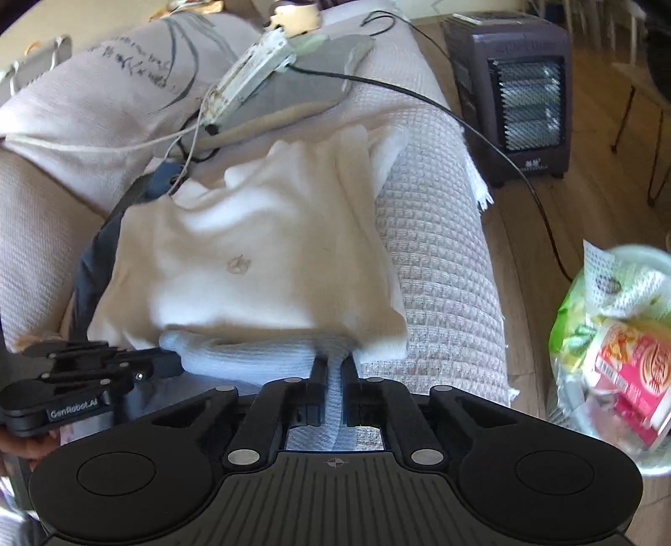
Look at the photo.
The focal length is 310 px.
The z-distance from the camera to the white sweater located at (260, 261) is 7.7 inches.
The heater located at (516, 97) appears at a camera distance of 19.4 inches.
From the lens, the spot at (227, 61) is about 33.4 inches away.
Of the two, the spot at (194, 267) and the spot at (347, 95), the farther is the spot at (347, 95).
As far as I can tell, the quilted sofa cover located at (436, 261) is 8.0 inches from the camera.
The spot at (151, 464) lies at roughly 1.9 inches from the camera.
From the lens, the spot at (290, 242) is about 7.6 inches away.
The spot at (150, 291) is at a depth of 9.0 inches.
